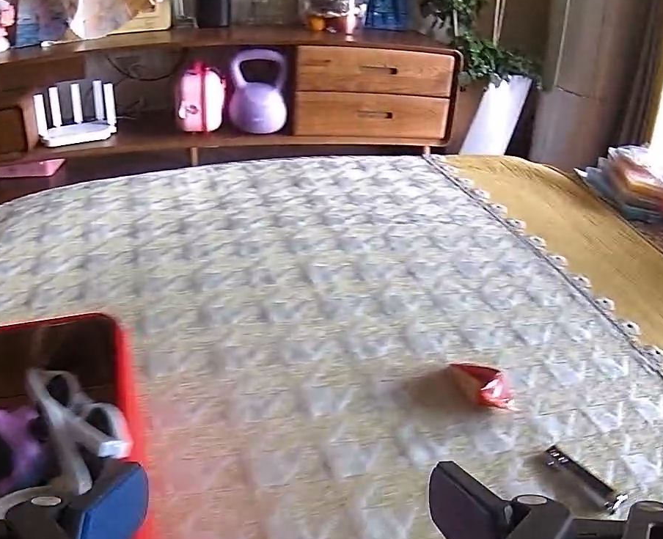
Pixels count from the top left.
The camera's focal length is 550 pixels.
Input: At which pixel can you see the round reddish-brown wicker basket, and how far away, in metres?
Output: round reddish-brown wicker basket not visible
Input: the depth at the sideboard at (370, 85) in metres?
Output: 1.64
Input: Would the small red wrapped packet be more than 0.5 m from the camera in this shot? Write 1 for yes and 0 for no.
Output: 0
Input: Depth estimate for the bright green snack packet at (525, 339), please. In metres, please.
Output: not visible
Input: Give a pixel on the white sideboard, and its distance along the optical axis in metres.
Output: white sideboard not visible
